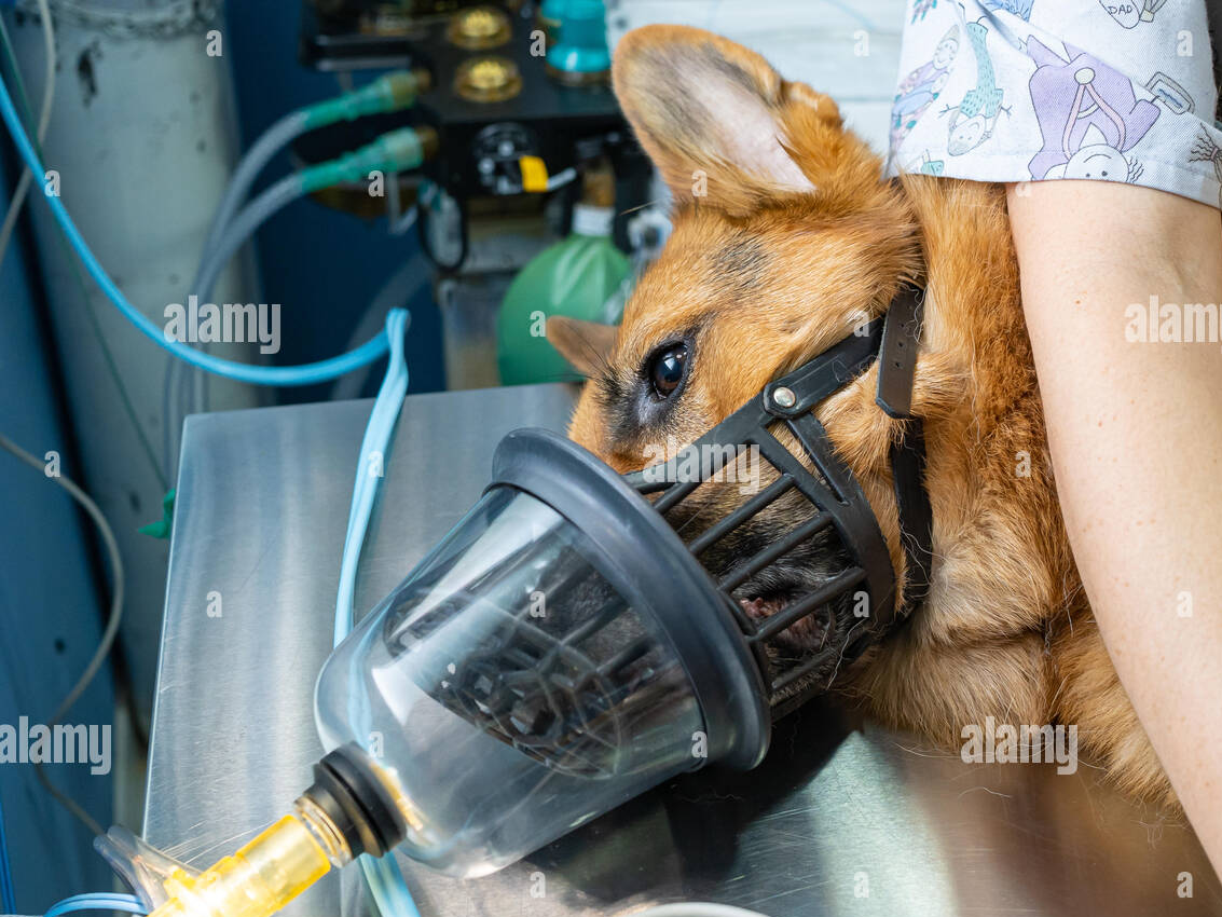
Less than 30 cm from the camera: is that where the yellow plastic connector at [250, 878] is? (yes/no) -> No
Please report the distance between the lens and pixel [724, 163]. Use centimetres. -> 62.8 cm
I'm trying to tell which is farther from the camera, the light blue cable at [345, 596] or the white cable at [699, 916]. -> The light blue cable
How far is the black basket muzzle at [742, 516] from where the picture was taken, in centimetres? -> 53.5 cm
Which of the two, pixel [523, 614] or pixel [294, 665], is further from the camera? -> Pixel [294, 665]
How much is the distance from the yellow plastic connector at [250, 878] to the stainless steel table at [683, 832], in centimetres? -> 14.4 cm
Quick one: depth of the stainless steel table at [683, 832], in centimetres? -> 56.0 cm
